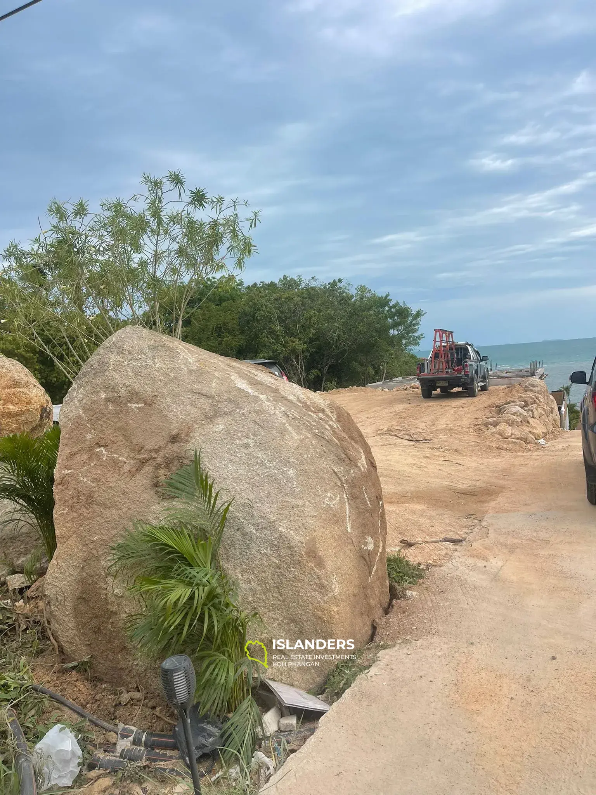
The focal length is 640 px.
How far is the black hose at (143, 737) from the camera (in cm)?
402.0
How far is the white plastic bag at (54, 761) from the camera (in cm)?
371.3
